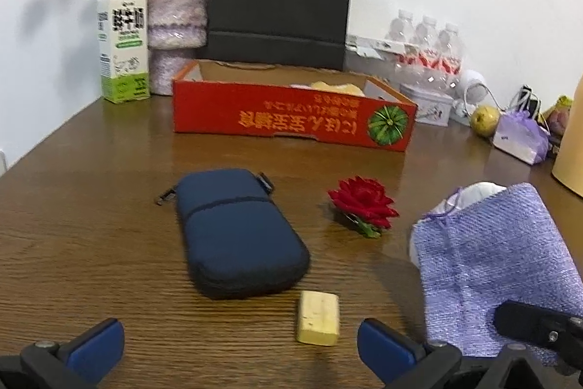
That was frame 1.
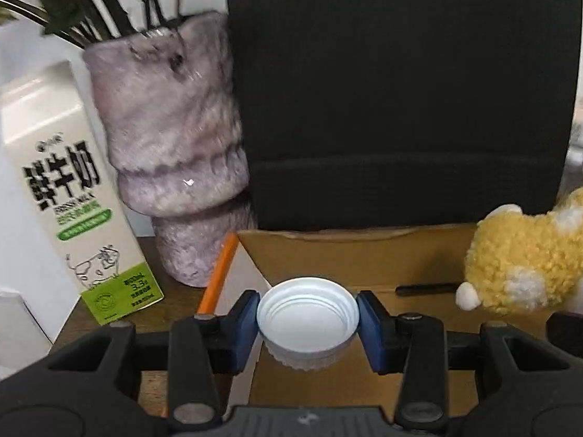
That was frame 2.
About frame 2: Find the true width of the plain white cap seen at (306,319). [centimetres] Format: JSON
{"answer_cm": 3.5}
